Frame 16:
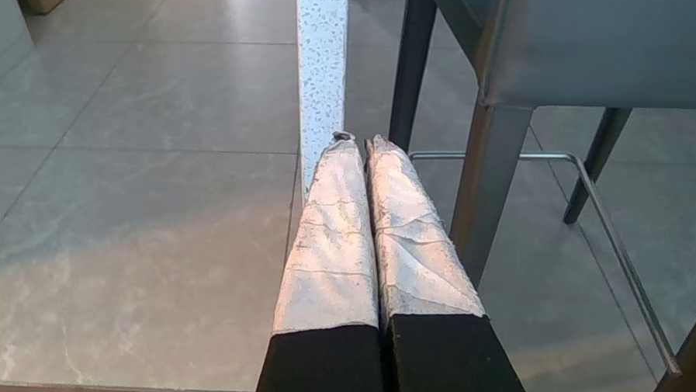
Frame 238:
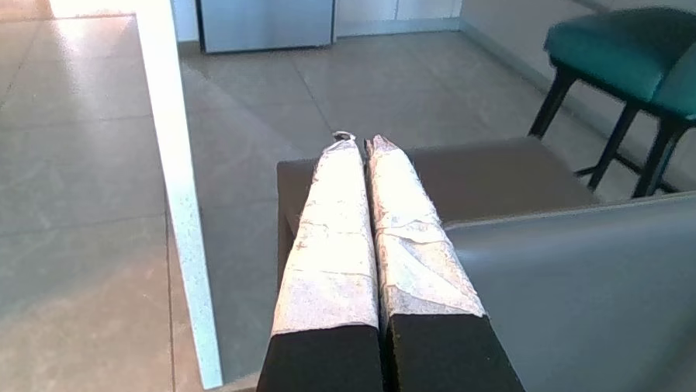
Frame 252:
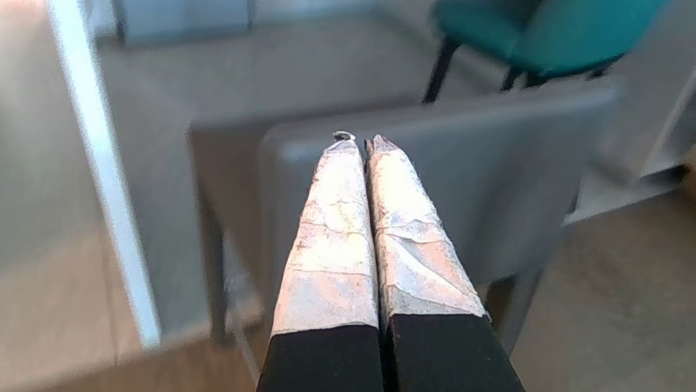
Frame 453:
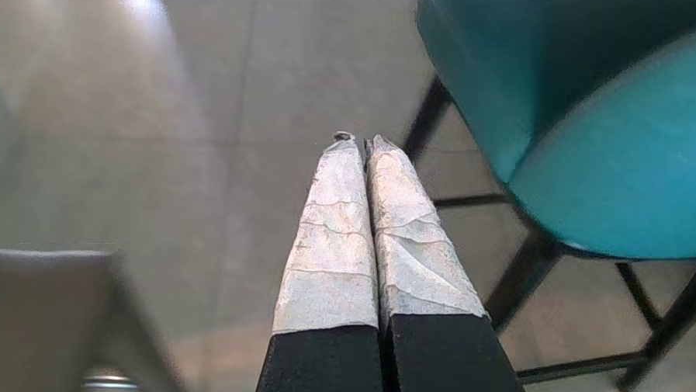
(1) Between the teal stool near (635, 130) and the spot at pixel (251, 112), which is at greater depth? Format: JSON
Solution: {"answer": "spot at pixel (251, 112)"}
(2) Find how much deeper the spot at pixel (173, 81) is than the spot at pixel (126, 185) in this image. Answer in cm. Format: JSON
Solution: {"answer_cm": 22.0}
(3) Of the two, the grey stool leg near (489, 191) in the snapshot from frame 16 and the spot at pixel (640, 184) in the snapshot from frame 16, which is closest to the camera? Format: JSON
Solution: {"answer": "grey stool leg near (489, 191) in the snapshot from frame 16"}
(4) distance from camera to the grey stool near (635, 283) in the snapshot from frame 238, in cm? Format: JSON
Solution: {"answer_cm": 33.0}
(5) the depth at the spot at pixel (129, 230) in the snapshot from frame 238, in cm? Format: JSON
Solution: {"answer_cm": 139.0}
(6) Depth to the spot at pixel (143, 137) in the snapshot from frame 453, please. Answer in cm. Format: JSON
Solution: {"answer_cm": 119.5}
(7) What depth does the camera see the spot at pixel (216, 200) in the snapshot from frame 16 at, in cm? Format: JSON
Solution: {"answer_cm": 109.9}
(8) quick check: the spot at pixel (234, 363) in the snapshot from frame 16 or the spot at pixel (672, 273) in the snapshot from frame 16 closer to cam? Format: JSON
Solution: {"answer": "spot at pixel (234, 363) in the snapshot from frame 16"}
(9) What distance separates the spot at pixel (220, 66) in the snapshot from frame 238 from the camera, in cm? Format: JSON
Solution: {"answer_cm": 227.6}
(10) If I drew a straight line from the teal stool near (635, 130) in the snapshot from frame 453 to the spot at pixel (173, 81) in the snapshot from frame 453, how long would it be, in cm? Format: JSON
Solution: {"answer_cm": 122.1}
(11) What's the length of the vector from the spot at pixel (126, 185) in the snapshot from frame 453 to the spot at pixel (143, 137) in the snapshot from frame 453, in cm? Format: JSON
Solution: {"answer_cm": 15.1}
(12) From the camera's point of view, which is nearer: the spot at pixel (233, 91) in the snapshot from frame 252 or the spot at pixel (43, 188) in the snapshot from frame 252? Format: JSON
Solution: {"answer": "spot at pixel (43, 188) in the snapshot from frame 252"}
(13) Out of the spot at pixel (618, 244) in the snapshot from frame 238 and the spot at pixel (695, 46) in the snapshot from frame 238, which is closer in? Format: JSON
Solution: {"answer": "spot at pixel (618, 244) in the snapshot from frame 238"}
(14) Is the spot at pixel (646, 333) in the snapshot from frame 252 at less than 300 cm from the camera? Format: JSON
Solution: {"answer": true}
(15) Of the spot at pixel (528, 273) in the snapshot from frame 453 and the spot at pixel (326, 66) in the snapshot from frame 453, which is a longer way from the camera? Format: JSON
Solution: {"answer": "spot at pixel (326, 66) in the snapshot from frame 453"}
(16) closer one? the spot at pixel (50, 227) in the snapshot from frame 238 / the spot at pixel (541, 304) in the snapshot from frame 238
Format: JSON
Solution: {"answer": "spot at pixel (541, 304) in the snapshot from frame 238"}
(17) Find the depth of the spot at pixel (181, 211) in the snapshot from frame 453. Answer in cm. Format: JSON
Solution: {"answer_cm": 108.1}
